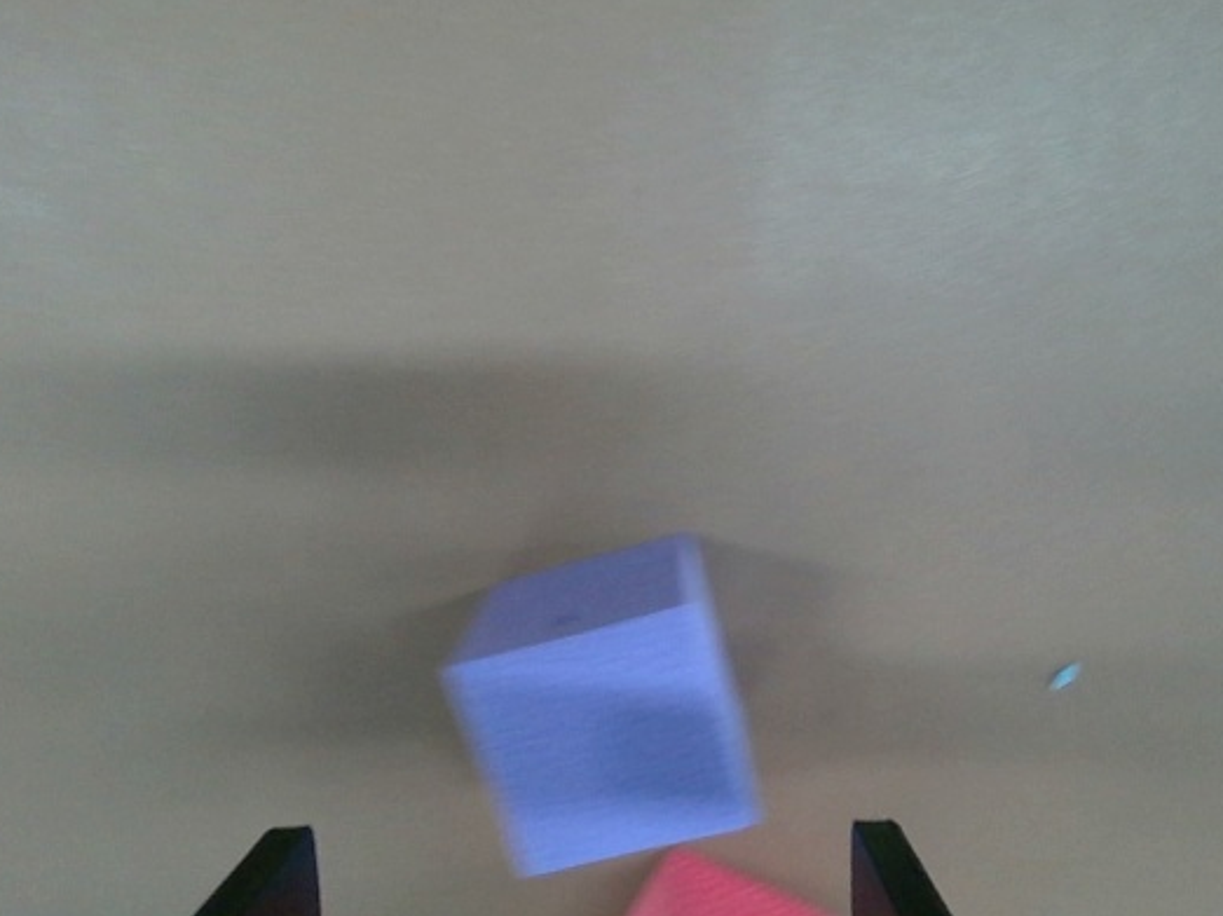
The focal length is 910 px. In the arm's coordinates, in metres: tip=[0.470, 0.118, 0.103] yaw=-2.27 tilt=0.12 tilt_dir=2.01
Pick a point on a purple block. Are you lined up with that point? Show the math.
Purple block: pixel (589, 680)
Where the gripper would land: (607, 719)
Gap right in the picture ≈ -0.003 m
Gap up in the picture ≈ 0.010 m
Picture right, in the arm's axes = (cos(yaw), sin(yaw)) = (cos(-2.27), sin(-2.27)) = (-0.644, -0.765)
Picture up, in the arm's axes = (-sin(yaw), cos(yaw)) = (0.765, -0.644)
Move = gap right × picture right + gap up × picture up = -0.003 × (-0.644, -0.765) + 0.010 × (0.765, -0.644) = (0.010, -0.004) m
New position = tip + move = (0.470, 0.118) + (0.010, -0.004) = (0.480, 0.114) m
Distance to move = √(0.010² + (-0.004)²) = 0.011 m
Lined up (within 0.02 m)? 0.011 < 0.02, so yes
